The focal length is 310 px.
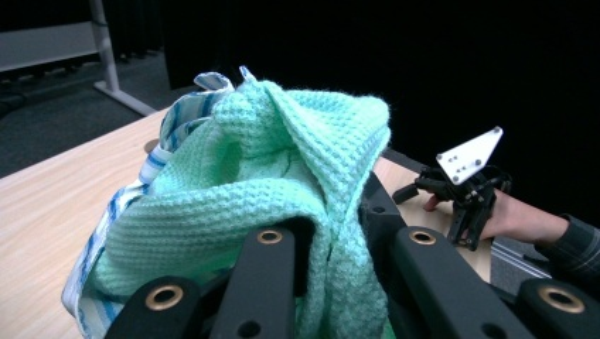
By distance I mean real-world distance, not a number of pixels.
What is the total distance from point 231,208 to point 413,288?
0.049 metres

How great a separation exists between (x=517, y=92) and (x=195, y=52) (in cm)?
137.2

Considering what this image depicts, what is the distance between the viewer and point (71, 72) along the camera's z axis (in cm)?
183.7

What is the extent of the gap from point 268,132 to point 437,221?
1.521ft

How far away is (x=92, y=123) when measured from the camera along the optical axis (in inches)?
59.82

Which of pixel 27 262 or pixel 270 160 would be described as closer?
pixel 270 160

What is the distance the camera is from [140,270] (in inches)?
3.81

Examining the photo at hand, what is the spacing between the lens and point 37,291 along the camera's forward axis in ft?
0.970

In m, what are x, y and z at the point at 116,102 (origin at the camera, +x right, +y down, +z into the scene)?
(-1.020, -0.375, 1.697)

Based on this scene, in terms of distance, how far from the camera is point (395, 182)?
0.538 meters

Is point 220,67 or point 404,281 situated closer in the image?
point 404,281

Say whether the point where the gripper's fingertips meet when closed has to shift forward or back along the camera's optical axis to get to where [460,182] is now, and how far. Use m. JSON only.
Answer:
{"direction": "forward", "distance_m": 0.263}

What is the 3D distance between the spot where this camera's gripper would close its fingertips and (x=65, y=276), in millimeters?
333

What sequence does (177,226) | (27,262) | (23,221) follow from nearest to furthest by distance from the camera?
(177,226) < (27,262) < (23,221)

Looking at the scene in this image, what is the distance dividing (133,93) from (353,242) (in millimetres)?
2000

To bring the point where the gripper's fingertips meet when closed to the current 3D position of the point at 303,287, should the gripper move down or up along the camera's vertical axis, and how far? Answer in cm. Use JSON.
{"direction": "down", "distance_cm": 2.3}

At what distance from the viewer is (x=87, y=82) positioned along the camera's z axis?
70.24 inches

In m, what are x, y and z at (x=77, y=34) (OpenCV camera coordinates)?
(-1.074, -0.652, 1.466)

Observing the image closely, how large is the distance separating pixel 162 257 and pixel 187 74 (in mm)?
1679

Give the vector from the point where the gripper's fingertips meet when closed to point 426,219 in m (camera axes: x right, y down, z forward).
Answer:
(0.190, 0.072, 0.370)

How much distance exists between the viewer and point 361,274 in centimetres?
7.5

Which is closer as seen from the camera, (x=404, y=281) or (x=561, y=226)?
(x=404, y=281)

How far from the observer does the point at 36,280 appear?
0.303 metres

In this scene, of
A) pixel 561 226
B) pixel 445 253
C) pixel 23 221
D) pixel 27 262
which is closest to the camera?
pixel 445 253

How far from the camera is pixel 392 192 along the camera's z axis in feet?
1.694

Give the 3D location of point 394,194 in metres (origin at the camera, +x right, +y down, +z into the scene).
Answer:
(0.152, 0.040, 0.496)

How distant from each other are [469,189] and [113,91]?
1892 mm
